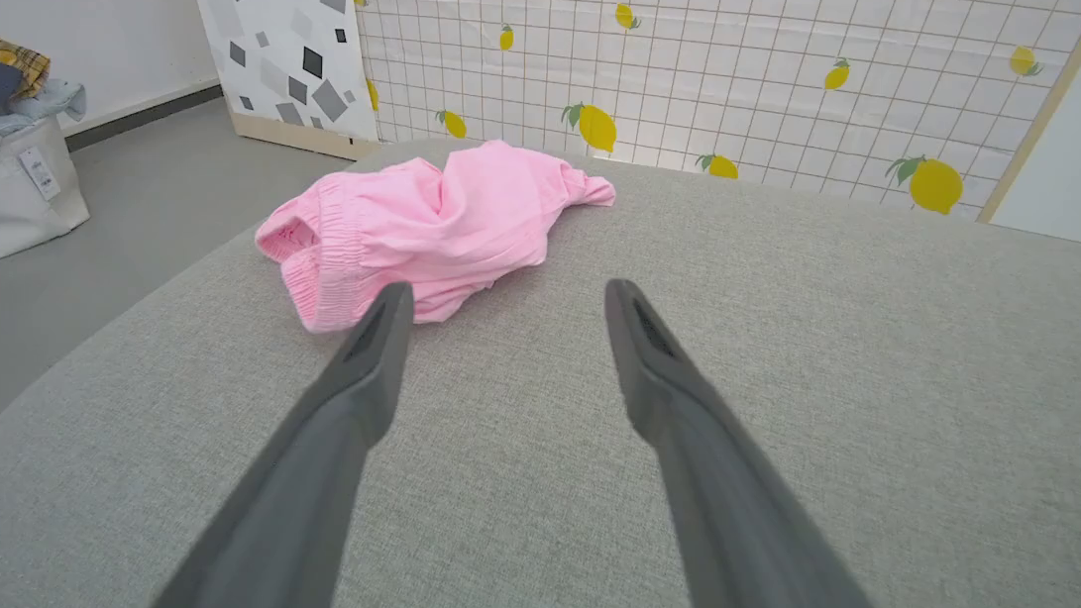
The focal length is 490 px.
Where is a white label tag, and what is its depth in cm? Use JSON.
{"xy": [32, 158], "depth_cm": 92.1}
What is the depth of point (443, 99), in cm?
102.5
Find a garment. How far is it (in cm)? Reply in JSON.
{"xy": [419, 226], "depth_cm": 23.3}
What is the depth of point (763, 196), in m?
0.403
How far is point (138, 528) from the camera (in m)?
0.194
